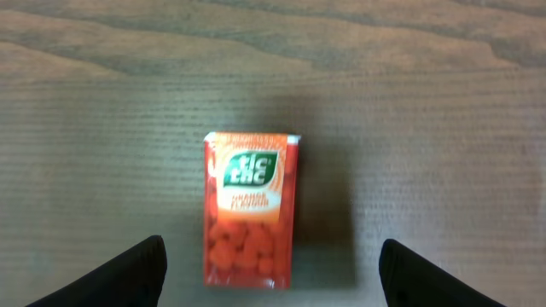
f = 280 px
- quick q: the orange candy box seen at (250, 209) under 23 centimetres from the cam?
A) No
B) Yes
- B) Yes
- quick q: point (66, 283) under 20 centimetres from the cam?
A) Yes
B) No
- A) Yes
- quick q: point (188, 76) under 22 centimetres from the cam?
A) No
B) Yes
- B) Yes
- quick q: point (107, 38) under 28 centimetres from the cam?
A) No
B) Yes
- B) Yes
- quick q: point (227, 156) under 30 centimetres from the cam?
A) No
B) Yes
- B) Yes
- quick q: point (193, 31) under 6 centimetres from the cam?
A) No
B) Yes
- A) No
